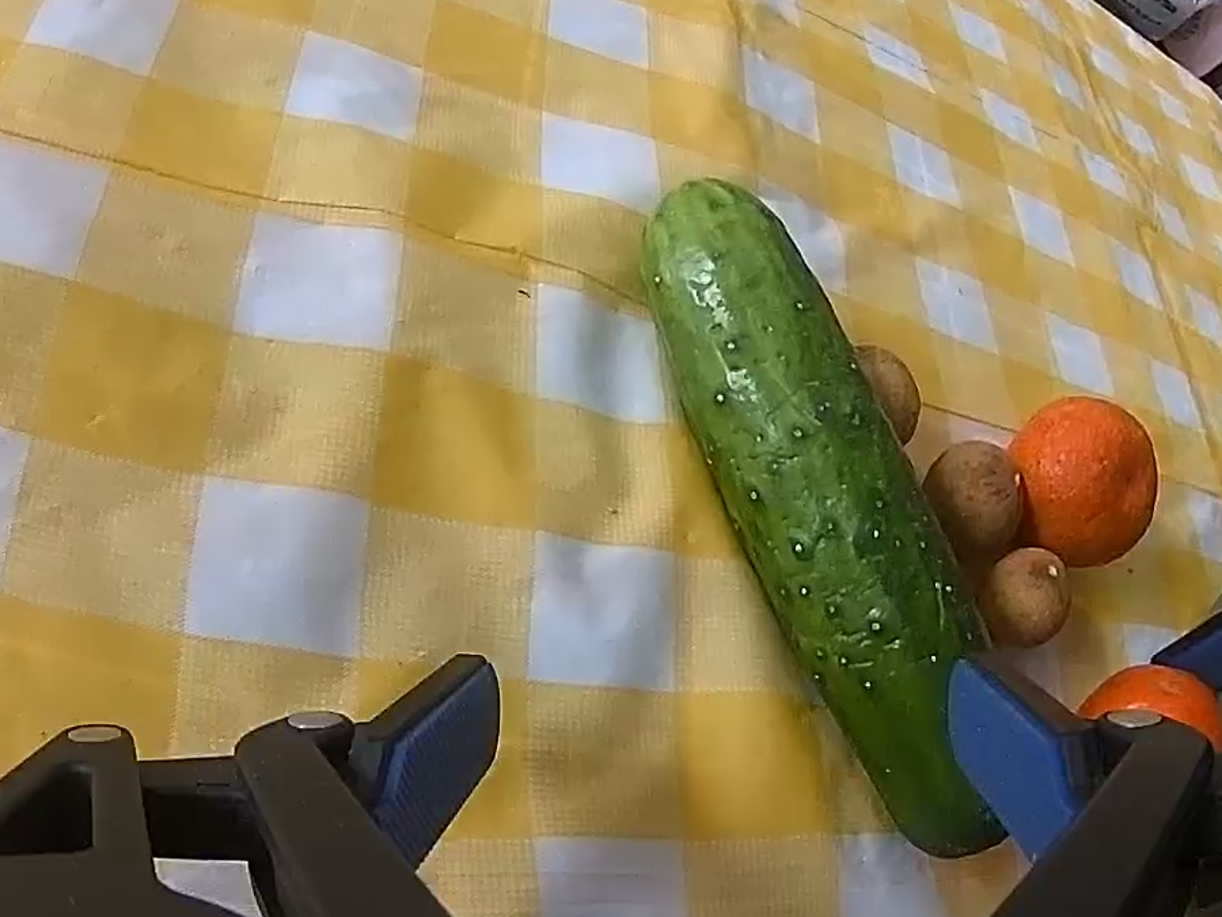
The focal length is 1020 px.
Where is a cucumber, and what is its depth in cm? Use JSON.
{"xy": [850, 557], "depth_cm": 19.2}
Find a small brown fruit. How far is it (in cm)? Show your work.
Location: (1024, 594)
Endpoints: (1025, 548), (1025, 647)
Span in pixels = 647 - 548 = 99 px
Physical span ~ 2.5 cm
Distance = focal length * physical span / span in pixels = 1020 * 2.5 / 99 = 25.8 cm
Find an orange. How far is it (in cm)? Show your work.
Location: (1084, 459)
Endpoints: (1074, 398), (1098, 566)
Span in pixels = sqrt((1098 - 1074)**2 + (566 - 398)**2) = 170 px
Physical span ~ 4.5 cm
Distance = focal length * physical span / span in pixels = 1020 * 4.5 / 170 = 27.0 cm
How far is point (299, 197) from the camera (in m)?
0.188
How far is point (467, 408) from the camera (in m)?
0.190
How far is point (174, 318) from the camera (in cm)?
16.3
